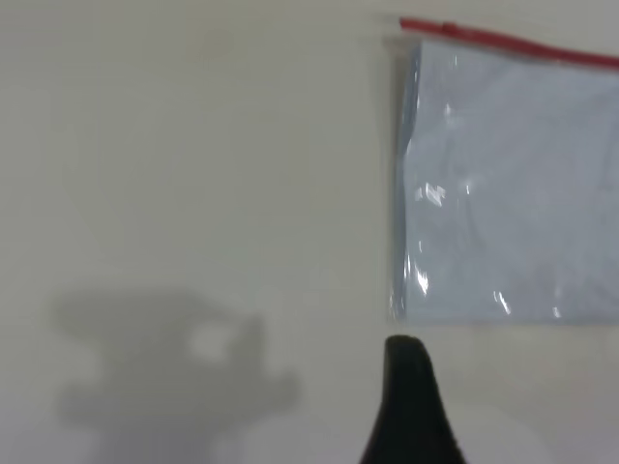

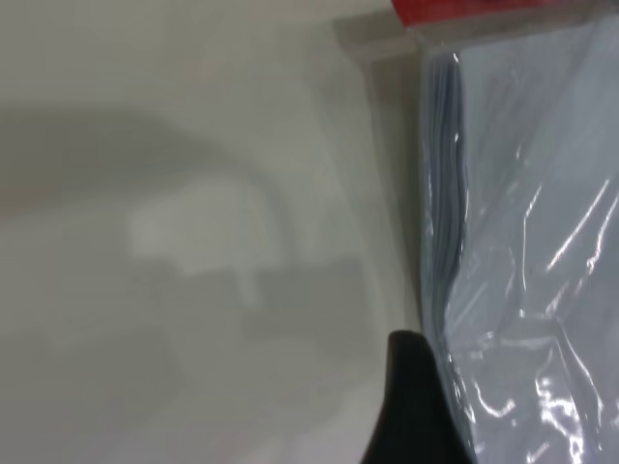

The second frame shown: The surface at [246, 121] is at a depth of 20cm.
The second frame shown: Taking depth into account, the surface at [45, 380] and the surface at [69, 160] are 7cm apart.
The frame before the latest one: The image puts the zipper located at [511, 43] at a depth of 52cm.
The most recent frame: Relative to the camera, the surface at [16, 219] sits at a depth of 17cm.
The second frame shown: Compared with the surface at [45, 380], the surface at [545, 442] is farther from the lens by 8cm.
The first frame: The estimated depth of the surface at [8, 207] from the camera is 41cm.
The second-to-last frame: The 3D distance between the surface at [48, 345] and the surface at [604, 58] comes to 52cm.
